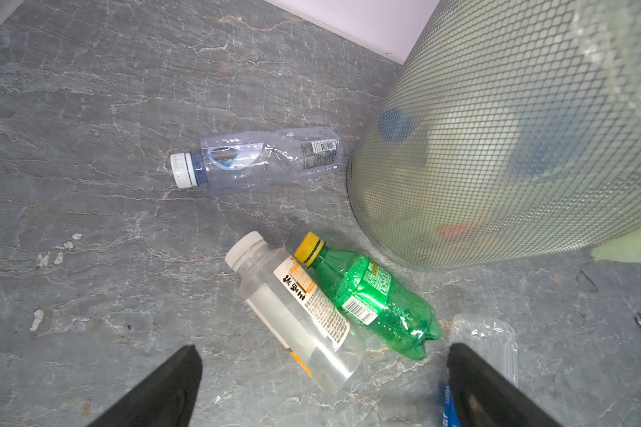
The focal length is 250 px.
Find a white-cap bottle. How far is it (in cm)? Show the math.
Pixel: (303, 318)
Edges: (237, 242), (352, 373)
Apparent size = √((352 − 237)² + (373 − 242)²) = 174 px
True size ≈ 14.6 cm
Depth = focal length × true size ÷ apparent size = 250 × 14.6 ÷ 174 = 21.0 cm
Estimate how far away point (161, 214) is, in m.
0.261
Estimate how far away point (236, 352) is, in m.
0.242
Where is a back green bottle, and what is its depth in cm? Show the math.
Pixel: (359, 284)
Edges: (302, 241), (427, 339)
Apparent size = √((427 − 302)² + (339 − 241)²) = 159 px
True size ≈ 15.1 cm
Depth = focal length × true size ÷ apparent size = 250 × 15.1 ÷ 159 = 23.7 cm
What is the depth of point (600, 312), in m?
0.412
